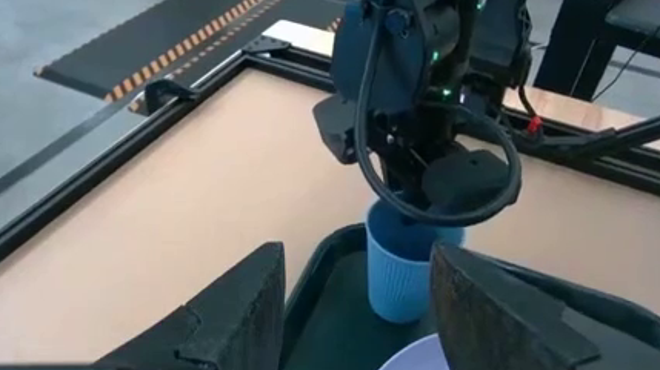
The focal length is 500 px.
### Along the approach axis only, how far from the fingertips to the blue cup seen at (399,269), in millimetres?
286

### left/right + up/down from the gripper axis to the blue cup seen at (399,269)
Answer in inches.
2.5 to the right, then 6.7 down

